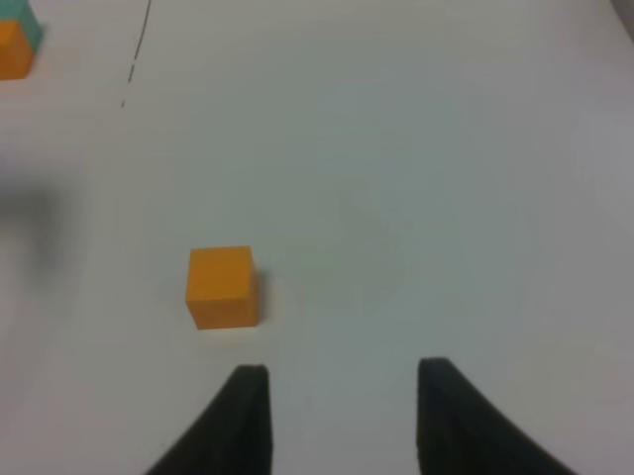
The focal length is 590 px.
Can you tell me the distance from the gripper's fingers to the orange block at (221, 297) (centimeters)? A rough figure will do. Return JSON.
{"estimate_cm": 26}
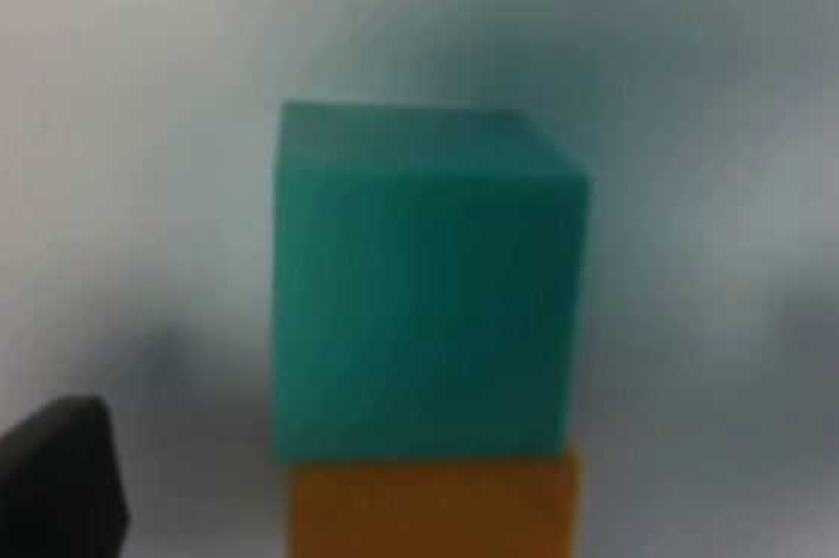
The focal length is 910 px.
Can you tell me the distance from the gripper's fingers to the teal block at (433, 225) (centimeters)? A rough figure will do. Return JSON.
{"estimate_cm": 3}
